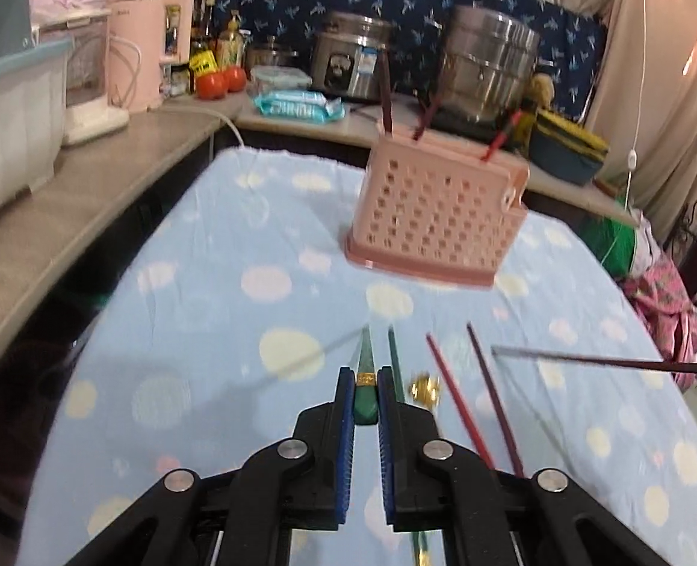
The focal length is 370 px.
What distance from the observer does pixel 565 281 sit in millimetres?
483

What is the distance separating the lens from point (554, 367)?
1.111 feet

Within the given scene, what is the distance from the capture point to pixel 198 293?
1.063 ft

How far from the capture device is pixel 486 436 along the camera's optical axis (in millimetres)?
267

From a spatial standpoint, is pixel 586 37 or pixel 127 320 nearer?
pixel 127 320

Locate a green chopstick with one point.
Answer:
(365,372)

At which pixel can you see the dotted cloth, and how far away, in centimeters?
(221,264), 36.0 centimeters

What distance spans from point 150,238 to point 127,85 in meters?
0.411

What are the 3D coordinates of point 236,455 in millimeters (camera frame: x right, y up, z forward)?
(-76, -114, 221)

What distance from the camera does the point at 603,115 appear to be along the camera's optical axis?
99.8cm

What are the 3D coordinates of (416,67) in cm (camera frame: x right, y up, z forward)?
(23.3, 76.3, 113.2)

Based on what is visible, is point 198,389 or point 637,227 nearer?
point 198,389

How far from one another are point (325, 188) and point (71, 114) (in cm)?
45.4

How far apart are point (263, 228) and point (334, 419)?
0.356 metres

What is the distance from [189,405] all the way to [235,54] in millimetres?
1088

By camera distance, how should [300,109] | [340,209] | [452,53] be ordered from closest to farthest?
[340,209], [300,109], [452,53]

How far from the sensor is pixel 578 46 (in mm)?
926

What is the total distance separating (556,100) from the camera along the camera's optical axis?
103.4 cm

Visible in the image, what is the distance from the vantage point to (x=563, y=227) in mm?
654

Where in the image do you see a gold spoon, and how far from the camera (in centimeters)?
(425,388), 28.4 centimeters
